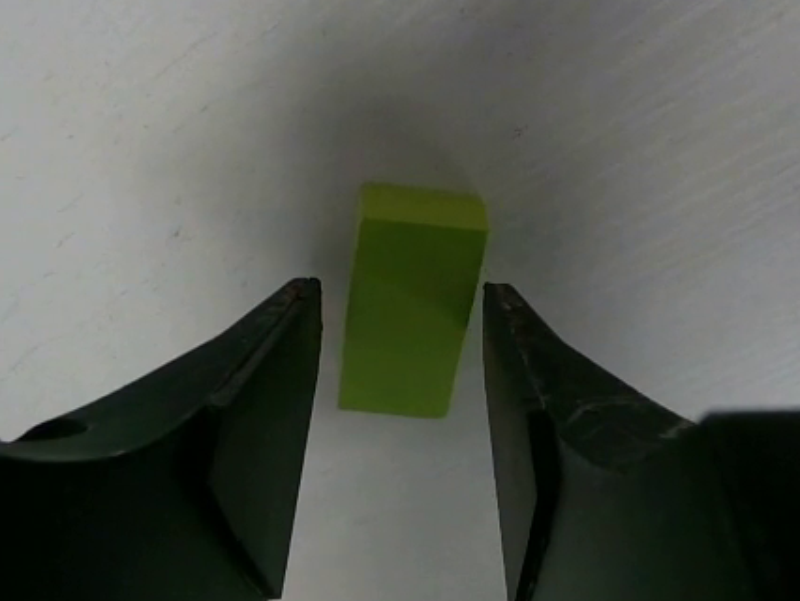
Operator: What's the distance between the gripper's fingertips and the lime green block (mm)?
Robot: Around 17 mm.
